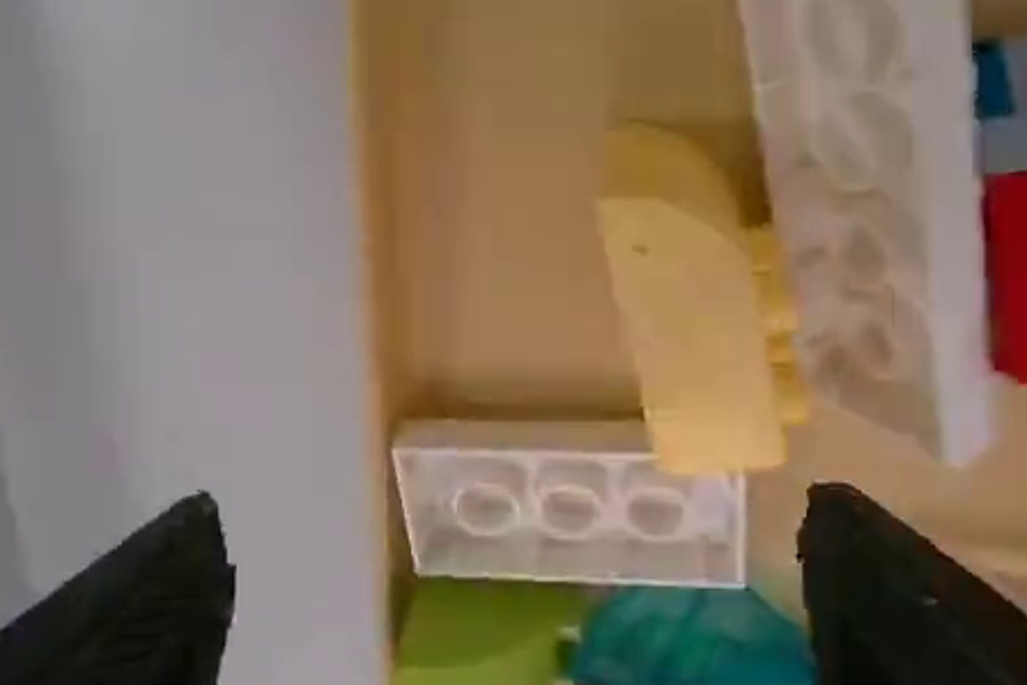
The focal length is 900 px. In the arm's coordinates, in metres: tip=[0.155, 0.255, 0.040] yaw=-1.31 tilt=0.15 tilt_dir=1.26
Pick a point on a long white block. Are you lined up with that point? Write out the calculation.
Long white block: at (865, 111)
Spot straight below the gripper: (566, 257)
Error right in the image ~ 0.043 m
Error up in the image ~ 0.033 m
Image right, in the arm's axes = (cos(yaw), sin(yaw)) = (cos(-1.31), sin(-1.31)) = (0.258, -0.966)
Image up, in the arm's axes = (-sin(yaw), cos(yaw)) = (0.966, 0.258)
Move = error right * image right + error up * image up = 0.043 * (0.258, -0.966) + 0.033 * (0.966, 0.258) = (0.043, -0.033) m
New position = tip + move = (0.155, 0.255) + (0.043, -0.033) = (0.198, 0.222) m
Length of the move = sqrt(0.043**2 + (-0.033)**2) = 0.054 m
Lined up (within 0.02 m)? 0.054 >= 0.02, so no
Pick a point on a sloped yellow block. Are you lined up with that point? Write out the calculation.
Sloped yellow block: at (692, 343)
Spot straight below the gripper: (566, 257)
Error right in the image ~ 0.021 m
Error up in the image ~ 0.000 m
Image right, in the arm's axes = (cos(yaw), sin(yaw)) = (cos(-1.31), sin(-1.31)) = (0.258, -0.966)
Image up, in the arm's axes = (-sin(yaw), cos(yaw)) = (0.966, 0.258)
Move = error right * image right + error up * image up = 0.021 * (0.258, -0.966) + 0.000 * (0.966, 0.258) = (0.005, -0.020) m
New position = tip + move = (0.155, 0.255) + (0.005, -0.020) = (0.160, 0.235) m
Length of the move = sqrt(0.005**2 + (-0.020)**2) = 0.021 m
Lined up (within 0.02 m)? 0.021 >= 0.02, so no
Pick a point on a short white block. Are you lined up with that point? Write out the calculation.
Short white block: at (566, 502)
Spot straight below the gripper: (566, 257)
Error right in the image ~ 0.001 m
Error up in the image ~ -0.047 m
Image right, in the arm's axes = (cos(yaw), sin(yaw)) = (cos(-1.31), sin(-1.31)) = (0.258, -0.966)
Image up, in the arm's axes = (-sin(yaw), cos(yaw)) = (0.966, 0.258)
Move = error right * image right + error up * image up = 0.001 * (0.258, -0.966) + (-0.047) * (0.966, 0.258) = (-0.045, -0.013) m
New position = tip + move = (0.155, 0.255) + (-0.045, -0.013) = (0.110, 0.242) m
Length of the move = sqrt((-0.045)**2 + (-0.013)**2) = 0.047 m
Lined up (within 0.02 m)? 0.047 >= 0.02, so no
